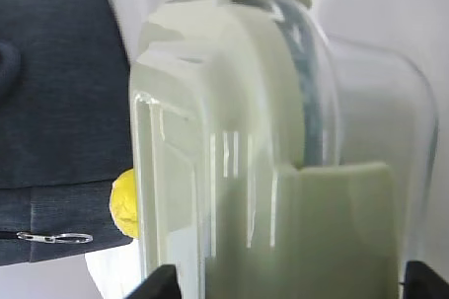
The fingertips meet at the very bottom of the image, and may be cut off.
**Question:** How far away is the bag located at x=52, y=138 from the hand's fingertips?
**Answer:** 0.286 m

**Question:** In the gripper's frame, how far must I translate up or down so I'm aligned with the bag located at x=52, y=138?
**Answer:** 0.033 m down

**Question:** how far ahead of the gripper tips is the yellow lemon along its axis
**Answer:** 0.165 m

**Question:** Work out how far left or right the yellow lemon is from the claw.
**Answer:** 0.096 m to the left

